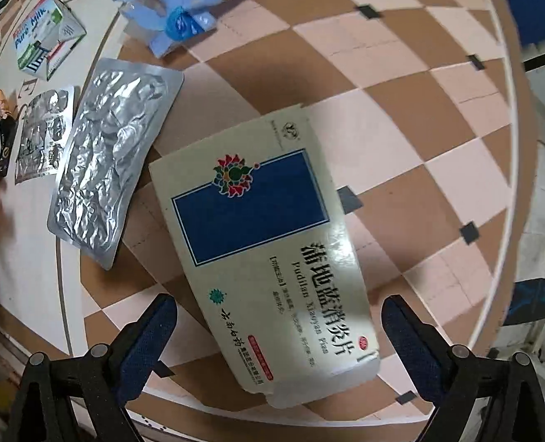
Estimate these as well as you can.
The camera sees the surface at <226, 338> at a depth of 100 millimeters.
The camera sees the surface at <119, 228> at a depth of 111 millimeters.
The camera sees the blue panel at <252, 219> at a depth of 95 millimeters.
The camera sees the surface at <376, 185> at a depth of 109 millimeters.
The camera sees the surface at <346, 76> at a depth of 104 millimeters.
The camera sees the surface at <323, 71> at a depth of 104 millimeters.
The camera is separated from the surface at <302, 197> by 95 millimeters.
